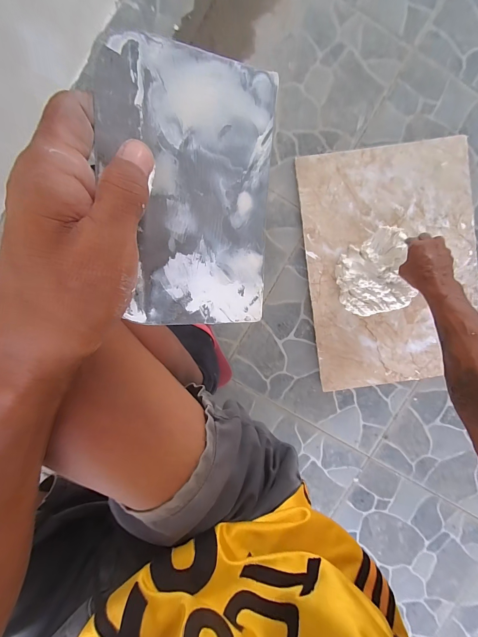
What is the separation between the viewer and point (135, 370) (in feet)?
0.752

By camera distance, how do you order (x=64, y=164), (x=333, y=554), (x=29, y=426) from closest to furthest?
(x=64, y=164) → (x=29, y=426) → (x=333, y=554)

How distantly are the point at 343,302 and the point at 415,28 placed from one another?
575 millimetres

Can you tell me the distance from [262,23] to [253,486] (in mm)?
824

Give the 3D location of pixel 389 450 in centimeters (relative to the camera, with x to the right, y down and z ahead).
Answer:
(34.4, 30.3, 65.8)

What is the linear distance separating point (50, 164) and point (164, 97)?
7.1 cm

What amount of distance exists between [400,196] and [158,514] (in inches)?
27.02

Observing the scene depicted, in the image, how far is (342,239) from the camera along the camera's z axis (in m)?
0.603

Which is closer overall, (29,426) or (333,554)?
(29,426)

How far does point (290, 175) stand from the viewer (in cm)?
60.5

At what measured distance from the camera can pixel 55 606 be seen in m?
0.295

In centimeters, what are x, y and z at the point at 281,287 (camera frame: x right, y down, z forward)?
(9.2, -6.6, 61.9)

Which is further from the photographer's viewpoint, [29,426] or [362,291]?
[362,291]

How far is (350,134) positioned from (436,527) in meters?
0.920

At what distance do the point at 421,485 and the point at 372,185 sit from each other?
67.8 cm

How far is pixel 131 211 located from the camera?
0.130 m

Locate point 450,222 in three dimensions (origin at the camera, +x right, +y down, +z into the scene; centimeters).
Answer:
(44.3, -20.2, 60.3)

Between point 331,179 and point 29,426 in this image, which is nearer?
point 29,426

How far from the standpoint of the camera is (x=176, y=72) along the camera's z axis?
15.0 cm

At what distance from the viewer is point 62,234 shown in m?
0.118

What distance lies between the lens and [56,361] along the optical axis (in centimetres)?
13.3

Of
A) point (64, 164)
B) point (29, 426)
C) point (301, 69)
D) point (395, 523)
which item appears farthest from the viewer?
point (395, 523)

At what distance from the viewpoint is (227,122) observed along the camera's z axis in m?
0.163
